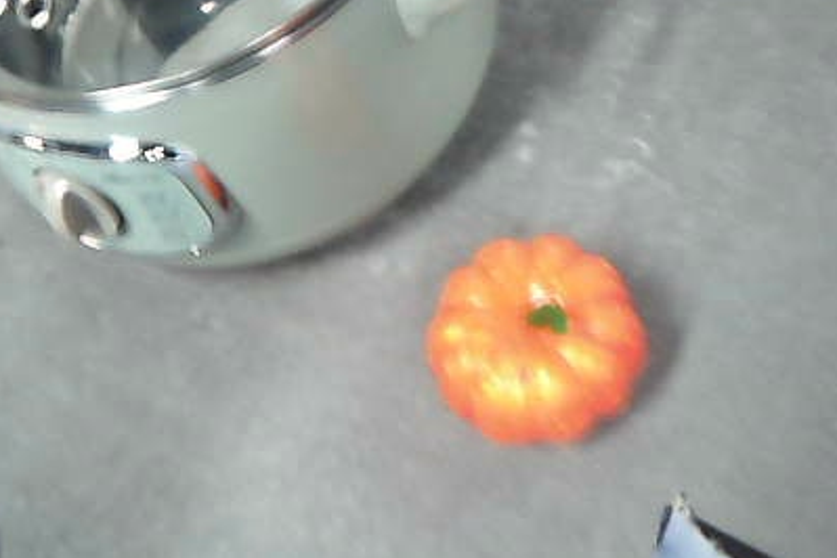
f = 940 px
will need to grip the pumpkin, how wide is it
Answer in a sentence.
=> I'd estimate 83 millimetres.
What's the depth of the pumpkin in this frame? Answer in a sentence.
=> That's 350 millimetres.
